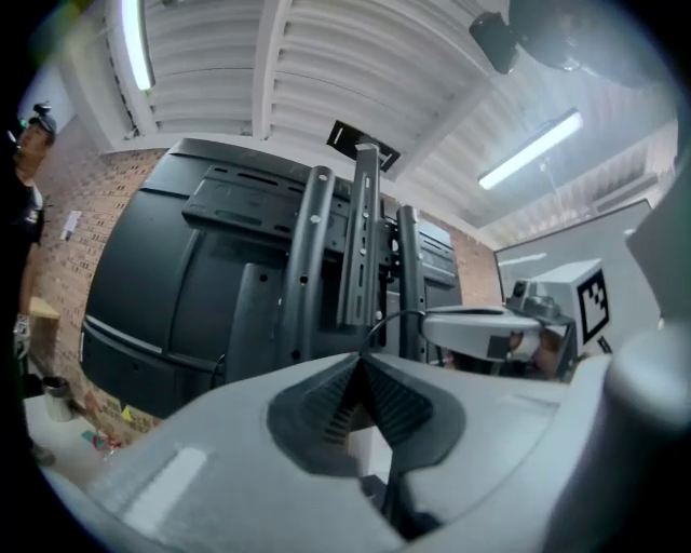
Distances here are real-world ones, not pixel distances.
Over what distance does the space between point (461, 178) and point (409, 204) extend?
77.8 cm

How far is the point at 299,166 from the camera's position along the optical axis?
418 millimetres

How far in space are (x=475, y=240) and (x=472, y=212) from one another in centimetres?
41.3

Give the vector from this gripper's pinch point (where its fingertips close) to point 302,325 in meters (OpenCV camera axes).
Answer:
(-0.062, 0.004, 0.069)

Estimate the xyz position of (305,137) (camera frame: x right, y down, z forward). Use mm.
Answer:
(-426, -1314, 1238)

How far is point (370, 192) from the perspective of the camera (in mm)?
352

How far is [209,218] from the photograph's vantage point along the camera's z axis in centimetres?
19.6

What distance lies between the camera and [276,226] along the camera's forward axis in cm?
24.3

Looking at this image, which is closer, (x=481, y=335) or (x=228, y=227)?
(x=481, y=335)

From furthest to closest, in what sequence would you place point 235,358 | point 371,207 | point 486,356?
point 371,207, point 235,358, point 486,356

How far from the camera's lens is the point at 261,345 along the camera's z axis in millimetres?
229

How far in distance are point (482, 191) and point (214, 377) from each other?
2603 mm

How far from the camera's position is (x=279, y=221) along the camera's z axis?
244mm

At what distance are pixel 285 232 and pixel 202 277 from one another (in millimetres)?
173

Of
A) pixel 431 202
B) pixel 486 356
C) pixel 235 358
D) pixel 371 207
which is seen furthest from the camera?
pixel 431 202

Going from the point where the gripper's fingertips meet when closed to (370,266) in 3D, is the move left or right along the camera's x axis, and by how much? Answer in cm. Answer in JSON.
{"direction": "right", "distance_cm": 3.1}

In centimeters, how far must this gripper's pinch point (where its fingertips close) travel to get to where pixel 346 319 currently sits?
13.9

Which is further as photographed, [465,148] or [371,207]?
[465,148]

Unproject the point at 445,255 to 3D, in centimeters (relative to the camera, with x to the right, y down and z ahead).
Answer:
(28.2, -6.1, 43.9)

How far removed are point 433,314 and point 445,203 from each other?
2339mm

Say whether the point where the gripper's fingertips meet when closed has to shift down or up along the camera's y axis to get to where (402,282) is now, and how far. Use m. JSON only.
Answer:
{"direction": "up", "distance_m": 0.041}

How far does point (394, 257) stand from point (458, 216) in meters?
2.329

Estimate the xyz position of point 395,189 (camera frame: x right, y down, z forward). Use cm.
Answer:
(45.4, -86.3, 147.7)

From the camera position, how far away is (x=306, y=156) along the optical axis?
123.4 cm

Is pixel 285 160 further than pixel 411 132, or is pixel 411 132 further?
pixel 411 132

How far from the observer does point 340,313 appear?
0.250m

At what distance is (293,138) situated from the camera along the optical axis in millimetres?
1233
